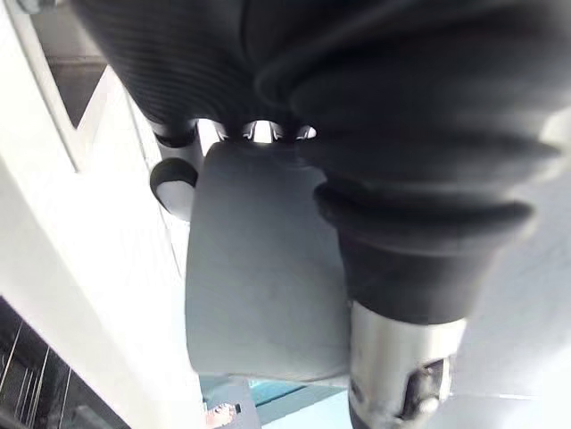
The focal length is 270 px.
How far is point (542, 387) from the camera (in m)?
0.095
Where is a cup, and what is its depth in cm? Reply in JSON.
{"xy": [268, 259], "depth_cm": 8.2}
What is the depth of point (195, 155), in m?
0.111
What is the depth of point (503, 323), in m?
0.097
